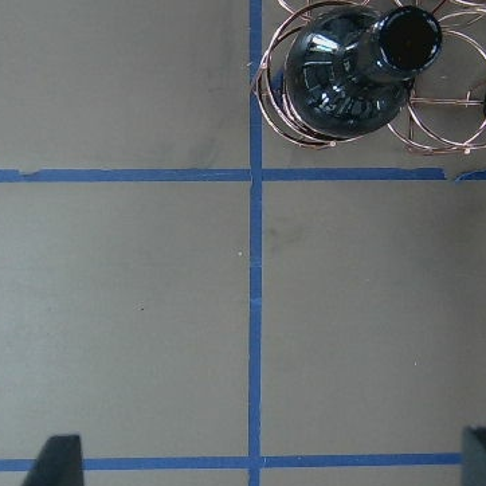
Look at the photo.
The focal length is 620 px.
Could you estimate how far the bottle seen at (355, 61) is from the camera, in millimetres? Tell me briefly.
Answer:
Looks like 291 millimetres.
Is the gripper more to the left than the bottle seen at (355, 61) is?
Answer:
yes
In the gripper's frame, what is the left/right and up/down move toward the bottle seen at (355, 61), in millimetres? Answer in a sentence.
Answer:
Move 50 millimetres right and 118 millimetres up.
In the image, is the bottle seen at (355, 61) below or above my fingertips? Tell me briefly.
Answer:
The bottle seen at (355, 61) appears above the fingertips in the image.
